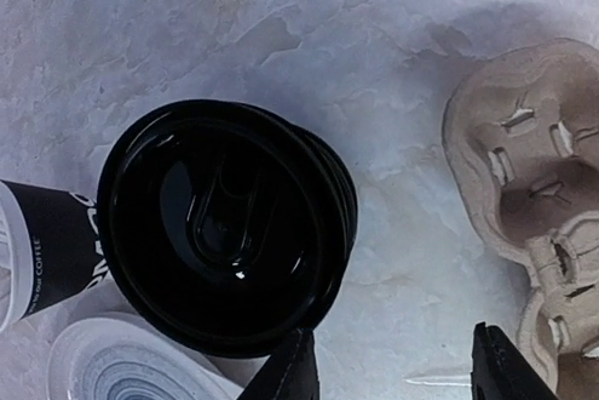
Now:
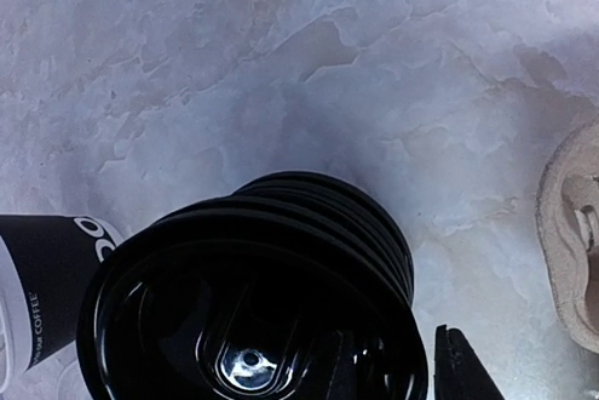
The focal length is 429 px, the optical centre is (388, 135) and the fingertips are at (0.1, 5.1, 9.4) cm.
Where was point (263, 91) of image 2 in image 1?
[227, 75]
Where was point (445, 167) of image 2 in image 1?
[376, 124]
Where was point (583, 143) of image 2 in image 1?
[476, 84]
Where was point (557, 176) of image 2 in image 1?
[456, 109]
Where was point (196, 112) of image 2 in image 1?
[173, 97]
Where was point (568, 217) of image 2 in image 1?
[472, 145]
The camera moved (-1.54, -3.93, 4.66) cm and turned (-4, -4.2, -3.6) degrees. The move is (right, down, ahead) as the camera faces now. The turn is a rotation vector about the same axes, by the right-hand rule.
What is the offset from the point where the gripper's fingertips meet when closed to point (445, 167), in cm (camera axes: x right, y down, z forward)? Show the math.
Match in image 1: (376, 124)
Lens distortion: small
With the camera's turn undone = (376, 124) rotated by (4, 4.2, 3.6) degrees = (409, 94)
Parallax in y = 94 − 167 = -73 px
Pixels from centre = 94 − 135 = -41 px
Depth = (focal length × move down − pixels from centre × move ahead) ÷ parallax = (429 × (-3.93) − (-41) × 4.66) ÷ (-73) = (-1685.97 − (-191.06)) ÷ (-73) = -1494.91 ÷ (-73) = 20.5 cm
Right of the camera = (x − centre x) × depth ÷ focal length = (445 − 388) × 20.5 ÷ 429 = 2.7 cm
Down from the camera = (y − centre y) × depth ÷ focal length = (167 − 135) × 20.5 ÷ 429 = 1.5 cm
From the fingertips = (right, down, depth) − fingertips = (2.7, 1.5, 20.5) − (0.1, 5.1, 9.4) = (2.6, -3.6, 11.1) cm
Between the fingers? no
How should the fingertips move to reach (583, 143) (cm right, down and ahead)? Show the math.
Match in image 1: (476, 84)
Lens distortion: significant, but it mostly cancels in the depth
With the camera's turn undone = (476, 84) rotated by (4, 4.2, 3.6) degrees = (515, 59)
Parallax in y = 59 − 143 = -84 px
Pixels from centre = 59 − 135 = -76 px
Depth = (focal length × move down − pixels from centre × move ahead) ÷ parallax = (429 × (-3.93) − (-76) × 4.66) ÷ (-84) = (-1685.97 − (-354.16)) ÷ (-84) = -1331.81 ÷ (-84) = 15.9 cm
Right of the camera ≈ 7.8 cm
Down from the camera ≈ 0.3 cm
From the fingertips = (right, down, depth) − fingertips = (7.8, 0.3, 15.9) − (0.1, 5.1, 9.4) = (7.7, -4.8, 6.5) cm
Between the fingers? no
